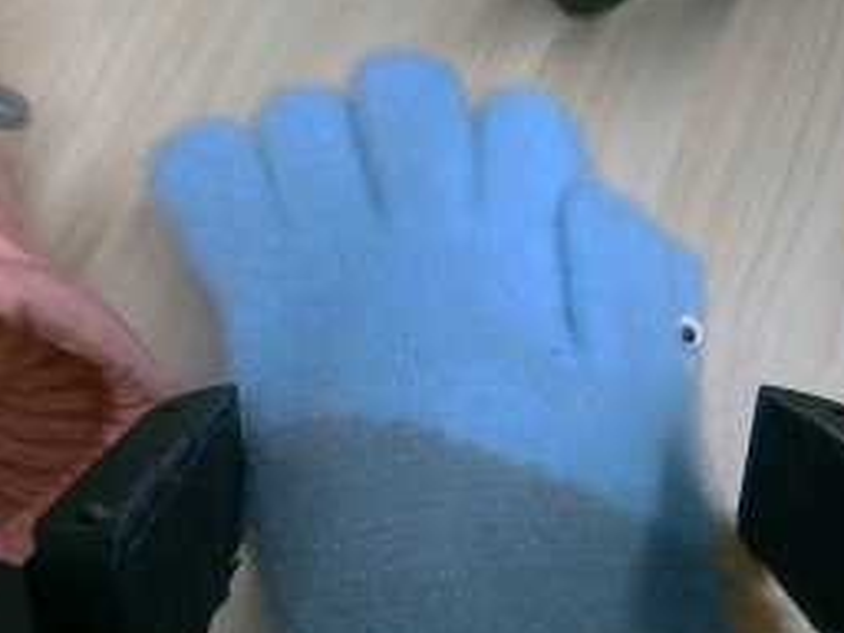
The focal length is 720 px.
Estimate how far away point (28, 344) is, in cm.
8.6
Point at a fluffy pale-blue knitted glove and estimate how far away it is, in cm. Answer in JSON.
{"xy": [459, 298], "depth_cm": 9.6}
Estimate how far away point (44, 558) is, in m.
0.061
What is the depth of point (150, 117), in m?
0.141
